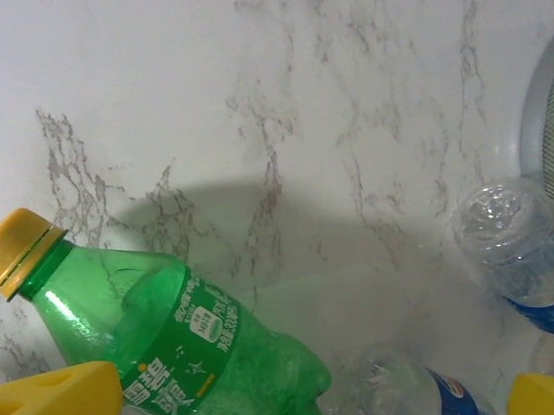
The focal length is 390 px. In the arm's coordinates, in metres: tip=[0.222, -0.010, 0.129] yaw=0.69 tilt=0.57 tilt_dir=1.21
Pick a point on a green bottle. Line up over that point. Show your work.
Green bottle: pixel (201, 368)
Where the gripper would land: (183, 242)
Error right in the image ≈ -0.012 m (measured parallel to the ground, though from here the point appears right of the landing spot)
Error up in the image ≈ -0.027 m
Image right, in the arm's axes = (cos(yaw), sin(yaw)) = (cos(0.69), sin(0.69)) = (0.771, 0.637)
Image up, in the arm's axes = (-sin(yaw), cos(yaw)) = (-0.637, 0.771)
Move = error right × image right + error up × image up = -0.012 × (0.771, 0.637) + (-0.027) × (-0.637, 0.771) = (0.008, -0.028) m
New position = tip + move = (0.222, -0.010) + (0.008, -0.028) = (0.230, -0.038) m
Length of the move = √(0.008² + (-0.028)²) = 0.029 m
Already lined up (within 0.02 m)? 0.029 ≥ 0.02, so no
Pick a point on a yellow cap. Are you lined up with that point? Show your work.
Yellow cap: pixel (10, 251)
Where the gripper would land: (183, 242)
Error right in the image ≈ -0.066 m
Error up in the image ≈ 0.016 m (measured parallel to the ground, though from here the point appears below the landing spot)
Image right, in the arm's axes = (cos(yaw), sin(yaw)) = (cos(0.69), sin(0.69)) = (0.771, 0.637)
Image up, in the arm's axes = (-sin(yaw), cos(yaw)) = (-0.637, 0.771)
Move = error right × image right + error up × image up = -0.066 × (0.771, 0.637) + 0.016 × (-0.637, 0.771) = (-0.061, -0.030) m
New position = tip + move = (0.222, -0.010) + (-0.061, -0.030) = (0.161, -0.040) m
Length of the move = √((-0.061)² + (-0.030)²) = 0.068 m
Lined up (within 0.02 m)? 0.068 ≥ 0.02, so no
